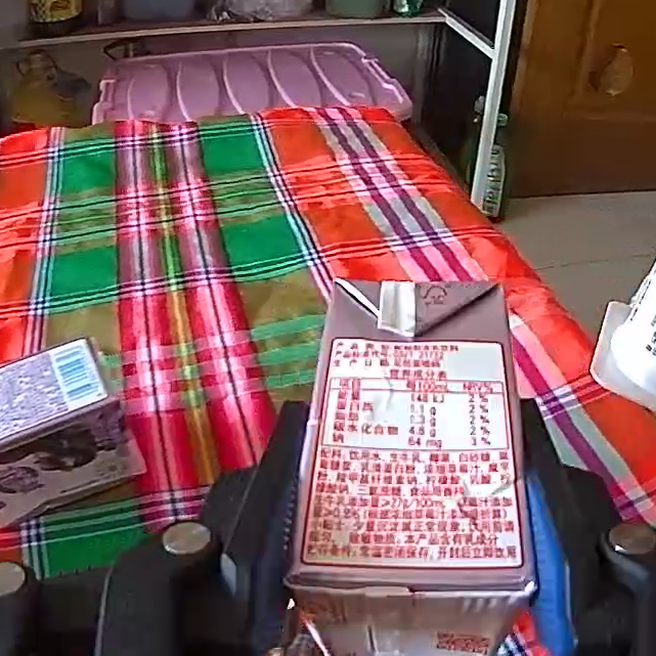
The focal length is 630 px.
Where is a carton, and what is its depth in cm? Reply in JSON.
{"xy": [411, 551], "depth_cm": 8.5}
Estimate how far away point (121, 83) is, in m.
1.038
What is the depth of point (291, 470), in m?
0.094
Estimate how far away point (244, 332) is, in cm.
30.4
